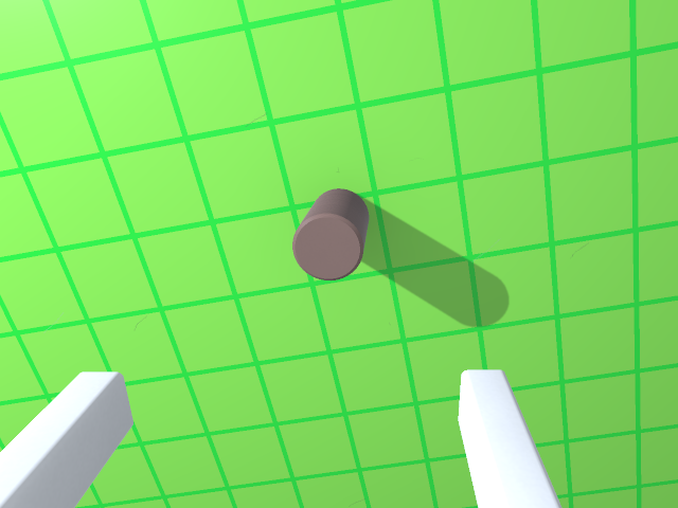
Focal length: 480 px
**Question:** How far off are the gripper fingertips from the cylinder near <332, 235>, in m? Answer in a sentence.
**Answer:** The gap between the jaw tips and the cylinder near <332, 235> is about 0.089 meters.

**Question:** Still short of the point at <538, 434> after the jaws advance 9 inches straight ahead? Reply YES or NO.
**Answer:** NO.

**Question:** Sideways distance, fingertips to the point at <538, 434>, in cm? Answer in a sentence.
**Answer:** Measured sideways from the fingers, the position of the point at <538, 434> is 10.7 centimeters right.

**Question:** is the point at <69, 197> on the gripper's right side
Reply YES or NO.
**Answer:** NO.

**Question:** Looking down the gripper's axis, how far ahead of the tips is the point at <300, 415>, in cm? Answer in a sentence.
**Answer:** In the pointing direction, the distance still to close between the jaws and the point at <300, 415> is 13.6 centimeters.

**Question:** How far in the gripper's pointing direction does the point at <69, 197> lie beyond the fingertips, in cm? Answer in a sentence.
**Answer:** The forward distance from the fingertips along the approach axis to the point at <69, 197> is 14.0 centimeters.

